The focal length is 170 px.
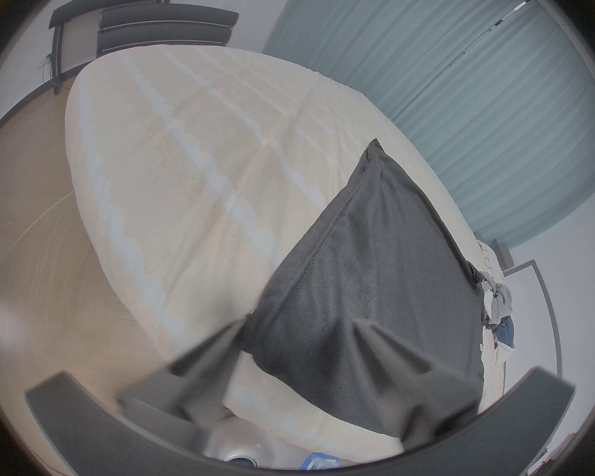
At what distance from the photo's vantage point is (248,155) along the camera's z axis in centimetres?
14.2

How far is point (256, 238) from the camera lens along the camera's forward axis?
113 mm

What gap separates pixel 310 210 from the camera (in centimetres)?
15.1

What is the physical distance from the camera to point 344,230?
6.00 inches

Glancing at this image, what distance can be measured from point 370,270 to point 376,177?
0.166 metres

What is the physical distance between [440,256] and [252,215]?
352 mm

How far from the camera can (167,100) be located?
0.121 meters

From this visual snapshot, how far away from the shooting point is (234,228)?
0.107 m

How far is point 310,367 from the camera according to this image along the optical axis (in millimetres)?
97

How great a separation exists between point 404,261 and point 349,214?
97mm

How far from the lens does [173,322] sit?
7.6cm

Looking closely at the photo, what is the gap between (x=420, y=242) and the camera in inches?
9.38

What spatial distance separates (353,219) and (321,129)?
172 mm

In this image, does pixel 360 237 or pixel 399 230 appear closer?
pixel 360 237

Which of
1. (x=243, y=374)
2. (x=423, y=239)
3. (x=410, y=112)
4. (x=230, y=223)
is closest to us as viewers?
(x=243, y=374)

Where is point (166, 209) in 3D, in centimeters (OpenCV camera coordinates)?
(-8.2, -1.8, 9.1)

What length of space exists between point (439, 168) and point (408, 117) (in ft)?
1.674

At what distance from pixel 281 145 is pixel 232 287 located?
0.151 m

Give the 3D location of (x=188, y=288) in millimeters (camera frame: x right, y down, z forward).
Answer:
(-60, 28, 83)

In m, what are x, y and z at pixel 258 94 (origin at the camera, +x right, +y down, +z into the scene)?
(-0.060, -0.217, 0.208)

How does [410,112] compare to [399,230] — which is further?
[410,112]

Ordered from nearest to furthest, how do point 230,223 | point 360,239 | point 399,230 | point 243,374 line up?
1. point 243,374
2. point 230,223
3. point 360,239
4. point 399,230
